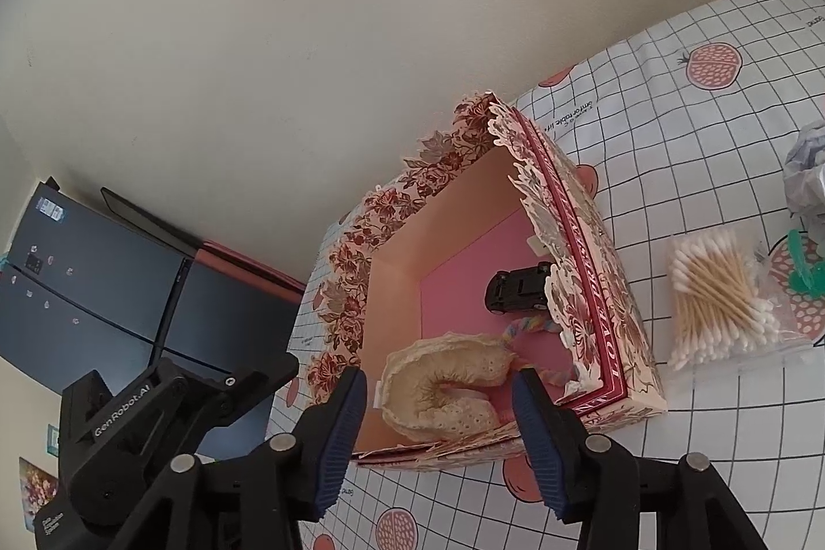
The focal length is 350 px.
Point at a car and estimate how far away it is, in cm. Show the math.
Location: (518, 287)
Edges: (517, 313), (518, 269)
Size in the image = sqrt((518 - 517)**2 + (313 - 269)**2) = 44 px
True size ~ 3.6 cm
Depth = focal length * true size / size in the image = 350 * 3.6 / 44 = 28.6 cm
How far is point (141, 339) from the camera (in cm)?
116.4
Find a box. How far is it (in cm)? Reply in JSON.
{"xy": [613, 325], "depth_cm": 15.0}
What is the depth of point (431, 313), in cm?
39.3
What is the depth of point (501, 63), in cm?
44.6
